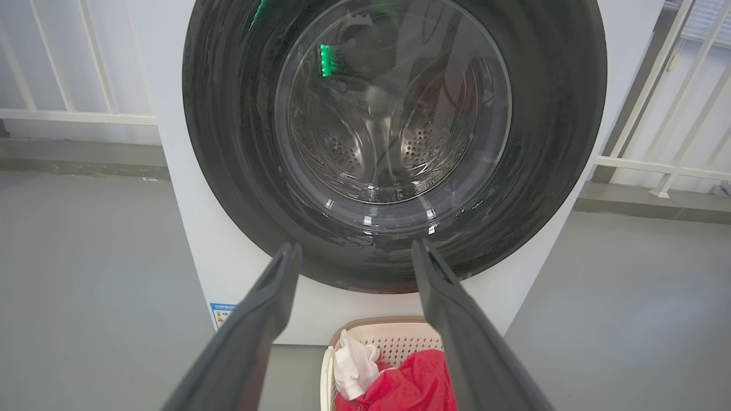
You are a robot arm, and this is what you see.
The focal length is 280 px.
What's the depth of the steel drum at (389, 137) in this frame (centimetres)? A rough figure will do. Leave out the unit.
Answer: 39
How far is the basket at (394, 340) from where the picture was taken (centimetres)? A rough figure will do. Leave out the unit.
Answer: 50
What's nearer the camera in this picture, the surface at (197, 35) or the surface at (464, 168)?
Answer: surface at (197, 35)
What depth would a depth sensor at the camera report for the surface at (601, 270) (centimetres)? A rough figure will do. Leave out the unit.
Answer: 85
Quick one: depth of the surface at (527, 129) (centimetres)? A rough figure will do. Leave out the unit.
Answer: 32
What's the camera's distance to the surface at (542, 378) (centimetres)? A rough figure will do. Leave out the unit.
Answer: 53
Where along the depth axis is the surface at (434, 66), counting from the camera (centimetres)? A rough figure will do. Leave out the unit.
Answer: 33
